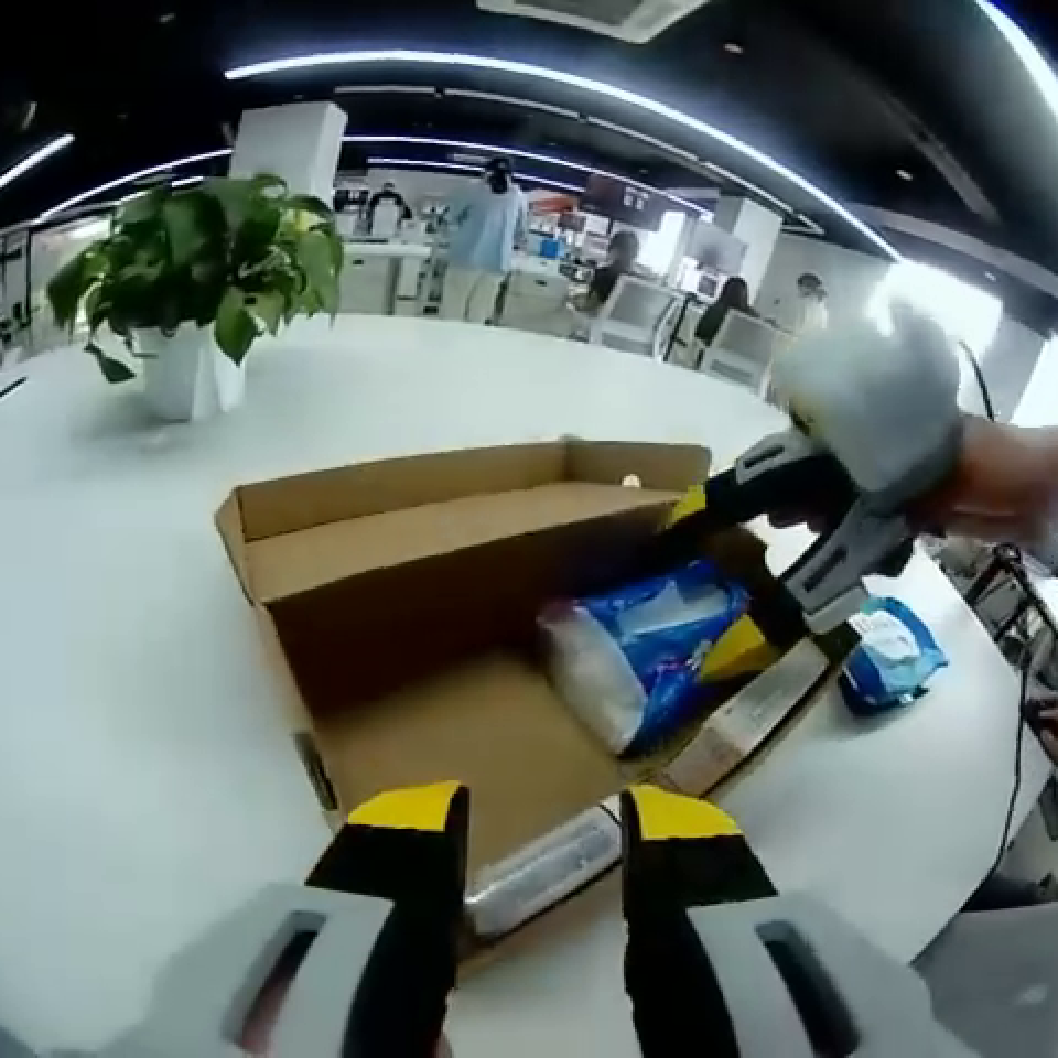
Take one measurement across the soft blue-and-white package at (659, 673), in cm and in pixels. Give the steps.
True size ≈ 8.8 cm
Opposite edges: (633, 585), (676, 729)
Size in the image = √((676 - 633)² + (729 - 585)²) = 150 px
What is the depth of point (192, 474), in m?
0.34
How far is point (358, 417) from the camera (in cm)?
47.8
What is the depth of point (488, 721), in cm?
24.5
